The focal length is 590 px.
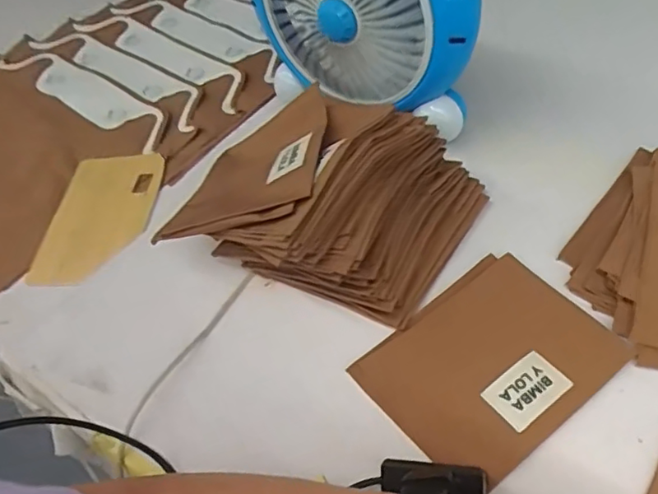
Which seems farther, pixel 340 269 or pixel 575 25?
pixel 575 25

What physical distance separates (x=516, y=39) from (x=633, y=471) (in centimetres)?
93.7

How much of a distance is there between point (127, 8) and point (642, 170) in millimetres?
791

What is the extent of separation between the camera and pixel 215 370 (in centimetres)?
49.5

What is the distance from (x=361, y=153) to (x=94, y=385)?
29.5 cm

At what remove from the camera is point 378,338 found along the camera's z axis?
1.579 ft

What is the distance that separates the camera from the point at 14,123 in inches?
30.83

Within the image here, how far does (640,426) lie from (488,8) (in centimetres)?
90.2

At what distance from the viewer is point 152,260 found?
0.58 m

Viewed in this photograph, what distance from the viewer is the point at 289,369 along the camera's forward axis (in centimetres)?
48.5

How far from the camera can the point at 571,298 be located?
18.77 inches

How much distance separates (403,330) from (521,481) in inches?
5.90

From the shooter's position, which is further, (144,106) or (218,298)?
(144,106)

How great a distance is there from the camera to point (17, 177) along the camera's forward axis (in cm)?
73.8

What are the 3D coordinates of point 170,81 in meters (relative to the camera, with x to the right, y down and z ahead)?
(-0.203, -0.214, 0.808)

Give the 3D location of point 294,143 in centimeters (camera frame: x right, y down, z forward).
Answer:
(-3.0, -9.6, 56.0)

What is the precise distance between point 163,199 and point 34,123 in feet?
0.73

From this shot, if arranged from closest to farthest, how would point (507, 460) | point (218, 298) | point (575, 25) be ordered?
point (507, 460) → point (218, 298) → point (575, 25)

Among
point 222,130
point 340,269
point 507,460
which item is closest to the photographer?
point 507,460

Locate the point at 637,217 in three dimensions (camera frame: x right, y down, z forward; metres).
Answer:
(0.272, -0.026, 0.490)

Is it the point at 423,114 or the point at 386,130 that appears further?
the point at 423,114

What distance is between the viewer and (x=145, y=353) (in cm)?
51.7

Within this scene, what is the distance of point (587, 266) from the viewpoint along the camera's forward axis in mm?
479
